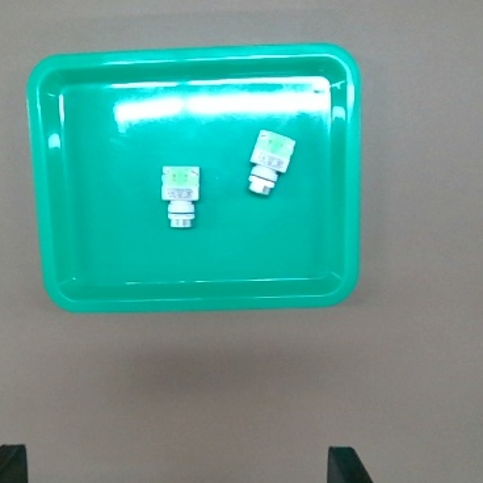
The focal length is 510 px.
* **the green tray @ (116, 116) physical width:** 33.1 cm
